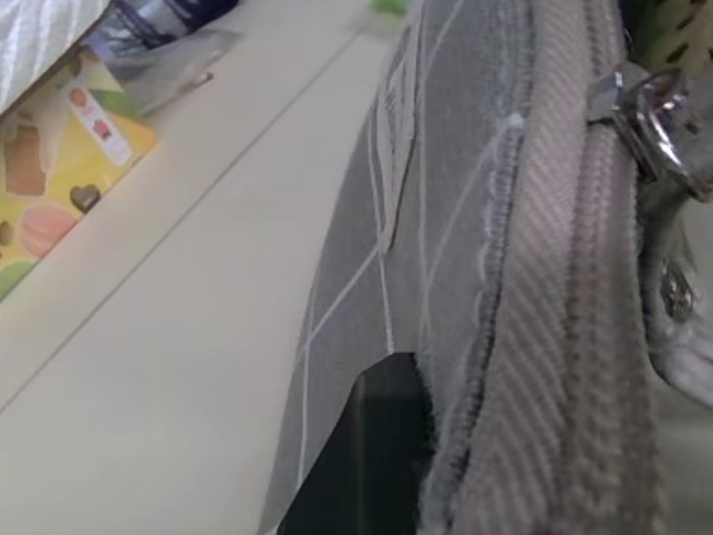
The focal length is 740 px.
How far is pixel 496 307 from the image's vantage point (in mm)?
61

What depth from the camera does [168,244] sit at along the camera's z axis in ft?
0.977

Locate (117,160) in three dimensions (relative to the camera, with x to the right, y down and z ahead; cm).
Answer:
(-12.3, -5.5, 38.2)

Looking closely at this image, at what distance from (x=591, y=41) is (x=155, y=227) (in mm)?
268

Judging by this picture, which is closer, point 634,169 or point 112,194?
point 634,169

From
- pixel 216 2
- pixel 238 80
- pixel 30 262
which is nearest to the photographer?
pixel 30 262

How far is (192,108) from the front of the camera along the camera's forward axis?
41.0cm

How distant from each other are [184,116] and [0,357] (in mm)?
170

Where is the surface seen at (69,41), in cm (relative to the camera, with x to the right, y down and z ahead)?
(-13.2, -10.3, 34.4)

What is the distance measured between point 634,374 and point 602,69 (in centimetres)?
3.1

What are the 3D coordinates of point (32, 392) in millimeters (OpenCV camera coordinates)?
(-116, 45, 260)

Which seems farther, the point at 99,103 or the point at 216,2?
the point at 216,2

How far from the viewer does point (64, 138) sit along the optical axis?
14.19 inches

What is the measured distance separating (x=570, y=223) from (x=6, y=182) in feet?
1.093

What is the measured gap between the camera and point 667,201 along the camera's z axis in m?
0.067

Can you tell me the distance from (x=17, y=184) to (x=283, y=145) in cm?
13.2

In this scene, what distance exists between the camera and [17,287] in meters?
0.343

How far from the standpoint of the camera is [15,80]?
1.064ft

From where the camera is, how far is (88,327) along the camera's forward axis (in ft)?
0.912

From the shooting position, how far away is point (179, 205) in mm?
322

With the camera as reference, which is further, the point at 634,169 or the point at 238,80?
the point at 238,80

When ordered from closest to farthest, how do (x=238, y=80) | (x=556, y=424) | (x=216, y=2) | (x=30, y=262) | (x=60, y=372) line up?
(x=556, y=424)
(x=60, y=372)
(x=30, y=262)
(x=238, y=80)
(x=216, y=2)

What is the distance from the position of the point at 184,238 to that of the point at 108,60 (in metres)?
0.254
